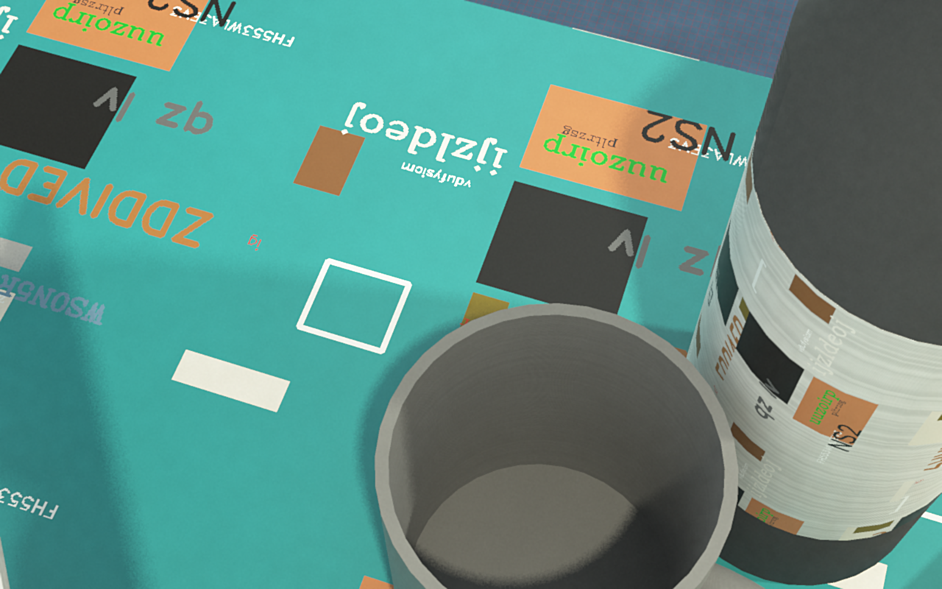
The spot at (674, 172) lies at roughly 17.8 inches from the camera.
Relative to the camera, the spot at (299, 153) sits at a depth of 17.9 inches.
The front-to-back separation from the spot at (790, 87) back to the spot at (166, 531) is 6.0 inches.
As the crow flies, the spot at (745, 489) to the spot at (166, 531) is 6.5 inches.
